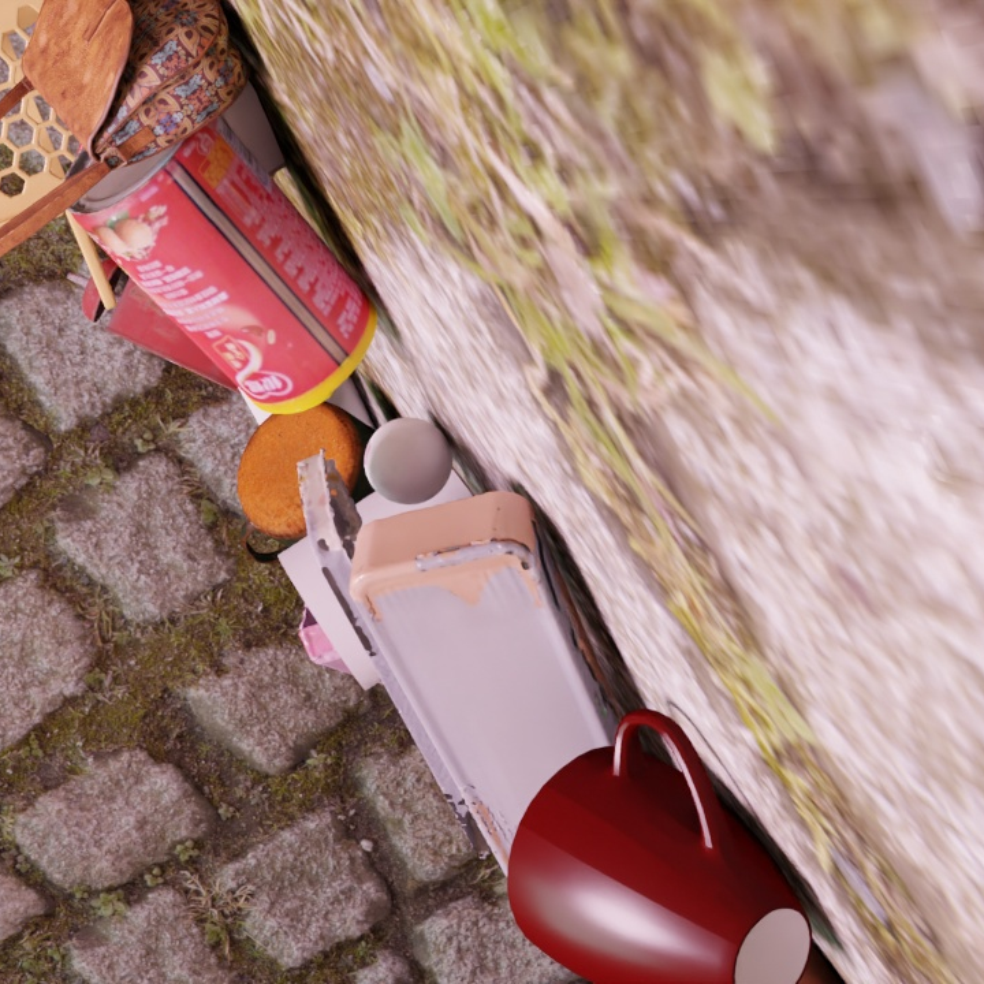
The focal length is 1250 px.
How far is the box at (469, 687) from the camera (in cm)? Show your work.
Opposite edges: (302, 461), (536, 796)
Physical size ~ 17.9 cm
Size in pixels = sqrt((536 - 302)**2 + (796 - 461)**2) = 409 px
Depth = focal length * physical size / size in pixels = 1250 * 17.9 / 409 = 54.7 cm
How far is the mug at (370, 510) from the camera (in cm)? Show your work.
Opposite edges: (454, 471), (354, 677)
Physical size ~ 12.0 cm
Size in pixels = sqrt((454 - 354)**2 + (677 - 471)**2) = 229 px
Depth = focal length * physical size / size in pixels = 1250 * 12.0 / 229 = 65.5 cm
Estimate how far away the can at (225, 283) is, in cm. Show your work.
Opposite edges: (116, 169), (329, 395)
Physical size ~ 12.3 cm
Size in pixels = sqrt((329 - 116)**2 + (395 - 169)**2) = 311 px
Depth = focal length * physical size / size in pixels = 1250 * 12.3 / 311 = 49.4 cm
